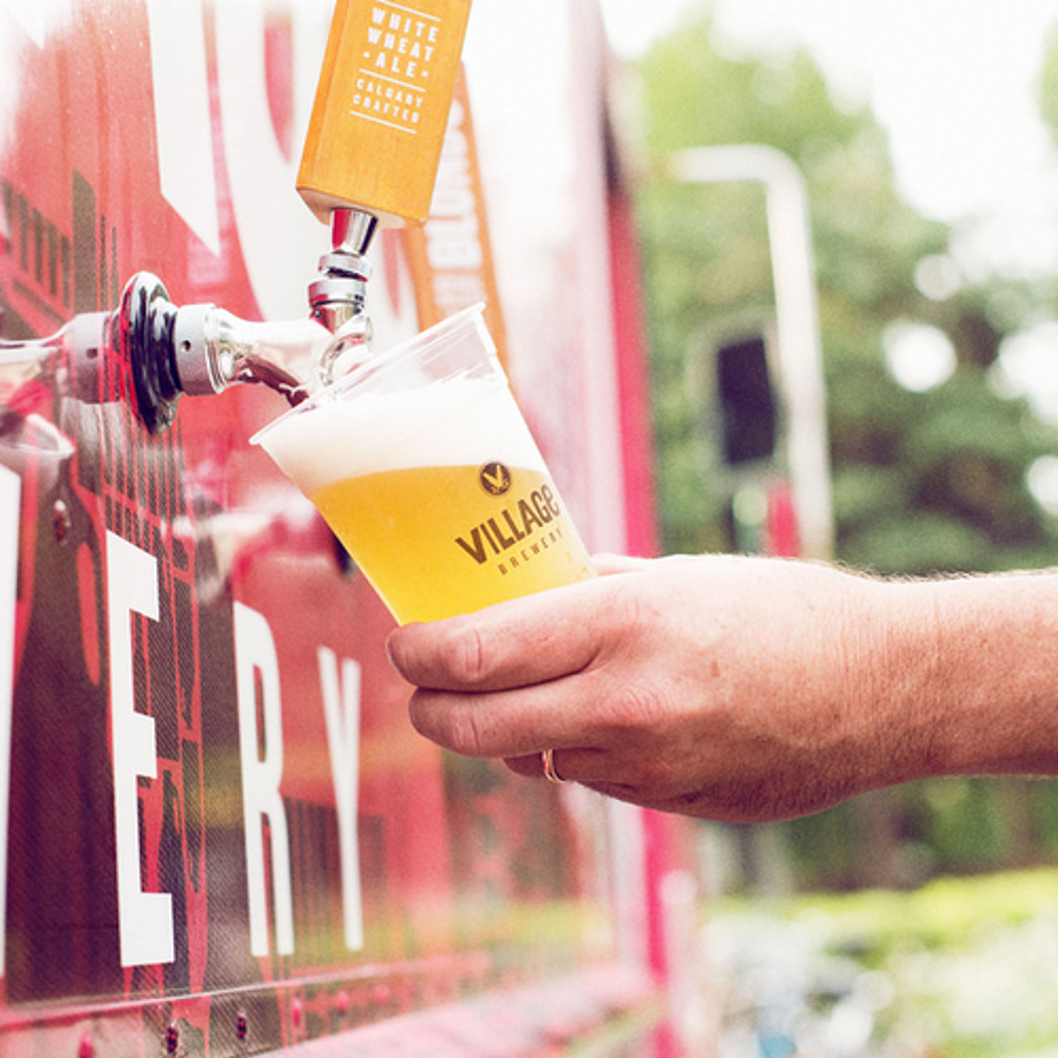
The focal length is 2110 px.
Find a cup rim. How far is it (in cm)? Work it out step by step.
Location: (379, 365)
Edge pixels: (250, 436), (483, 305)
Apparent size = √((483 − 250)² + (436 − 305)²) = 267 px
Actual size ≈ 9.4 cm
Distance from the camera = focal length × actual size ÷ apparent size = 2110 × 9.4 ÷ 267 = 74.3 cm
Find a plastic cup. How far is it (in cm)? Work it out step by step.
Location: (430, 475)
Edge pixels: (345, 377), (532, 589)
Apparent size = √((532 − 345)² + (589 − 377)²) = 283 px
Actual size ≈ 9.9 cm
Distance from the camera = focal length × actual size ÷ apparent size = 2110 × 9.9 ÷ 283 = 73.8 cm
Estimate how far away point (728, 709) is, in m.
0.81
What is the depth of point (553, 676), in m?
0.78
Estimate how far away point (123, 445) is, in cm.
74.1
